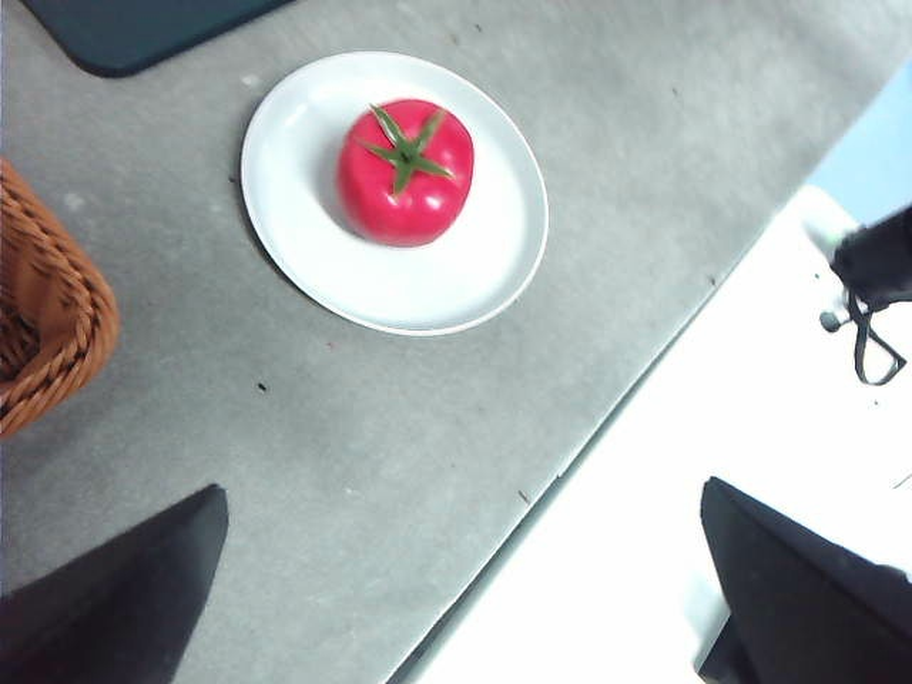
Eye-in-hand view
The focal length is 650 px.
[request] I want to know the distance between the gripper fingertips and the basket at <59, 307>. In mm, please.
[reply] Around 237 millimetres, I'd say.
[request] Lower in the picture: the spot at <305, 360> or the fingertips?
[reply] In the picture, the fingertips appear lower than the spot at <305, 360>.
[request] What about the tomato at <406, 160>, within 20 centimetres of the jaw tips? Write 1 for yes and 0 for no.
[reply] 0
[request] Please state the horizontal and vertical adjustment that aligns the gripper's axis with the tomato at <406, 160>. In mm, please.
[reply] You'd move 33 millimetres to the left and 42 millimetres up.
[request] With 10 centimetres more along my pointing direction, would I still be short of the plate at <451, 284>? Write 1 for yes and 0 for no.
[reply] 1
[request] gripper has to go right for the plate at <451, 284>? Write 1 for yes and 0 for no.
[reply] 0
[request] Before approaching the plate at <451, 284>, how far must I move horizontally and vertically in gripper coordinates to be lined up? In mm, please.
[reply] Aligning the claw with the plate at <451, 284> in the gripper frame takes 11 millimetres to the left and 34 millimetres down.
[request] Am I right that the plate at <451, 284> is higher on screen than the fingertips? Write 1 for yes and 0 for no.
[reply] 1.
